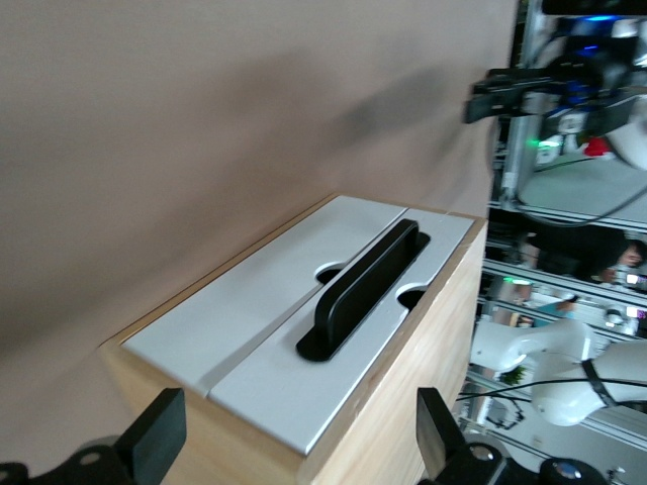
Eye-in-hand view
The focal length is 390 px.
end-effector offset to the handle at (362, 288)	1.6 in right, then 0.5 in up, then 6.5 in forward
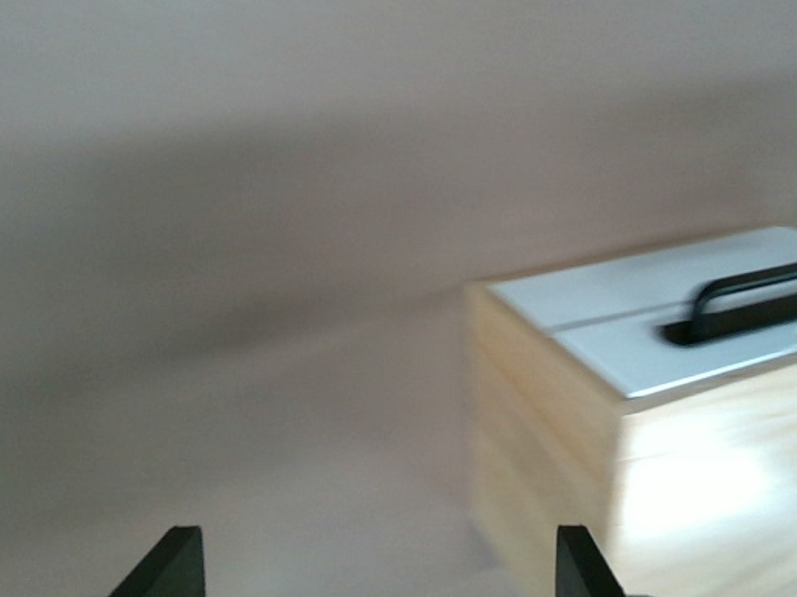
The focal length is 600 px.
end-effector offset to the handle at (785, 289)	10.3 in right, then 2.2 in up, then 9.8 in forward
